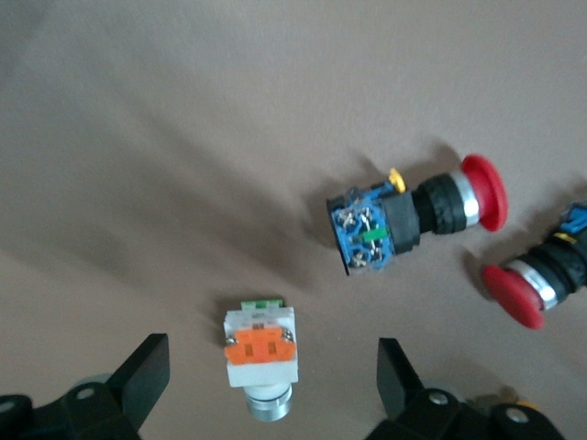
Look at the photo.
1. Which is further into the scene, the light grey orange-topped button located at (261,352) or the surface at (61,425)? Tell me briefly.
The light grey orange-topped button located at (261,352) is more distant.
